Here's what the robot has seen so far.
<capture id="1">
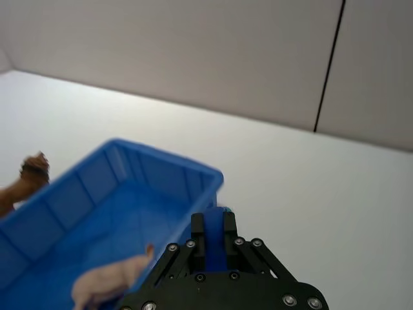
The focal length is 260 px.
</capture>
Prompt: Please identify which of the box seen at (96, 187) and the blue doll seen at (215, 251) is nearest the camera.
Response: the blue doll

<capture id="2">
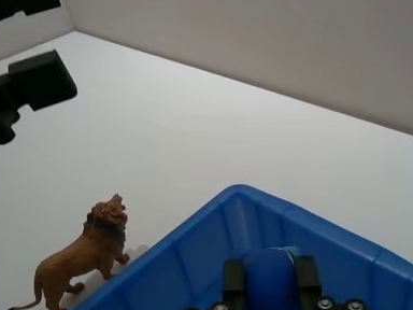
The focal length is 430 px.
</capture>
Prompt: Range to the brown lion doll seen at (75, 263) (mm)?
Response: 341 mm

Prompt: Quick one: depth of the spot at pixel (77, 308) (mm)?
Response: 268 mm

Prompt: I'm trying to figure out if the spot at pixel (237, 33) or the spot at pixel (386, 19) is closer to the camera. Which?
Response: the spot at pixel (386, 19)

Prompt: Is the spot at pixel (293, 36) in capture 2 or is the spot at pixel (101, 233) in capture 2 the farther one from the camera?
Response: the spot at pixel (293, 36) in capture 2

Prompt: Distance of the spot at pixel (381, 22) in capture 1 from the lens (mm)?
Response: 318 mm

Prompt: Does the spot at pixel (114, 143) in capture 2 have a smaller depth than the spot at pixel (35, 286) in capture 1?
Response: nope

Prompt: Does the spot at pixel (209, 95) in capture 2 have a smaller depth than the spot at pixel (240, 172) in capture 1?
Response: nope

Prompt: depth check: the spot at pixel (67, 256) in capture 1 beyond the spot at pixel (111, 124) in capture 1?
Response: nope

